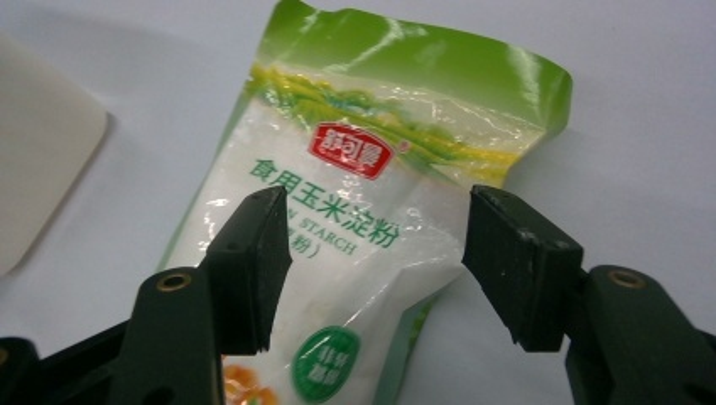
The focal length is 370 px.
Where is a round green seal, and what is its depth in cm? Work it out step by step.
Position in the image: (326, 355)
Edge pixels: (305, 342), (343, 380)
Size in pixels = √((343 - 305)² + (380 - 342)²) = 54 px
Actual size ≈ 2.1 cm
Depth = focal length · actual size / size in pixels = 370 · 2.1 / 54 = 14.4 cm
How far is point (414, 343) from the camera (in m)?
0.15
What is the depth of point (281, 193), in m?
0.10
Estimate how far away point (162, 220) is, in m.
0.21
